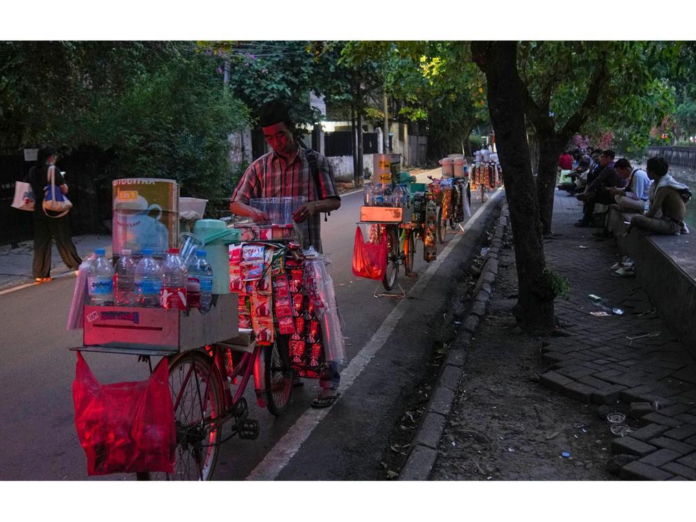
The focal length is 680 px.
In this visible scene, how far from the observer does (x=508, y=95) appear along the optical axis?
21.0 ft

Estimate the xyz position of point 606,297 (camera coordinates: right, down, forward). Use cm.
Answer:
(317, 45, 829)

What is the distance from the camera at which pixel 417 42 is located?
32.1ft

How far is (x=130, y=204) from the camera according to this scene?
319 centimetres

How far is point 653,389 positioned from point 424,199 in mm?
4962

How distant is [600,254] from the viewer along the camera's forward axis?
37.3 feet

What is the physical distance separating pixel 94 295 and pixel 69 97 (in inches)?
379

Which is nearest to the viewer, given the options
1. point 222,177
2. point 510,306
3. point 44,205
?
point 510,306

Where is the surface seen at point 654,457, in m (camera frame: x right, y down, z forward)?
(1.77, 1.14, 3.91)

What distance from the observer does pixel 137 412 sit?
9.57 feet

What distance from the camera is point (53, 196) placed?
9661 millimetres

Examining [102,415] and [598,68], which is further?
[598,68]

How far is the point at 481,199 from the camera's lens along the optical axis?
66.4ft

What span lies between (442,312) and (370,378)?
2537 millimetres

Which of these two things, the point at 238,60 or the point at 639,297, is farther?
the point at 238,60

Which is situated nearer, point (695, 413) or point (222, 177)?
point (695, 413)

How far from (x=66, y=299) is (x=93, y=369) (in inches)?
126

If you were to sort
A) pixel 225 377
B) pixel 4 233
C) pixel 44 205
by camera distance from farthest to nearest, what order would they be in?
1. pixel 4 233
2. pixel 44 205
3. pixel 225 377

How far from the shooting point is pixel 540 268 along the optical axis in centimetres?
669

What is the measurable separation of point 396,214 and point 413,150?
37.4 m

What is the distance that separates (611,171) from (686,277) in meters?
7.17

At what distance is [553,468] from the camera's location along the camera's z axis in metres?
4.03

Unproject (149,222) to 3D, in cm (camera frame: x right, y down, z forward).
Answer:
(-93, -18, 319)
